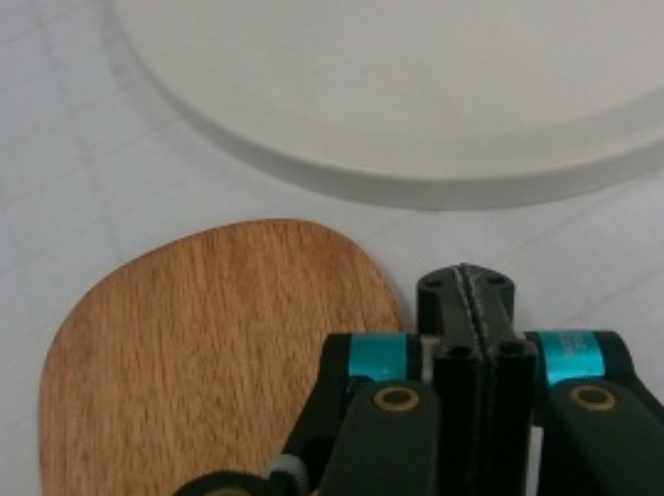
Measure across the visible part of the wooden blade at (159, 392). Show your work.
True span ~ 7.8 cm
Opposite edges: (42, 480), (356, 246)
Span in the image = sqrt((356 - 42)**2 + (480 - 246)**2) = 392 px
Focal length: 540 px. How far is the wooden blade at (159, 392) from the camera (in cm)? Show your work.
Distance = focal length * true span / span in the image = 540 * 7.8 / 392 = 10.7 cm
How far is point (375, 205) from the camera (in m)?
0.124
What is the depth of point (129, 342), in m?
0.114
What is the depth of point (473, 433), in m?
0.073
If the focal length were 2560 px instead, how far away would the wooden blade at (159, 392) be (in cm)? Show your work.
Distance = focal length * true span / span in the image = 2560 * 7.8 / 392 = 50.9 cm
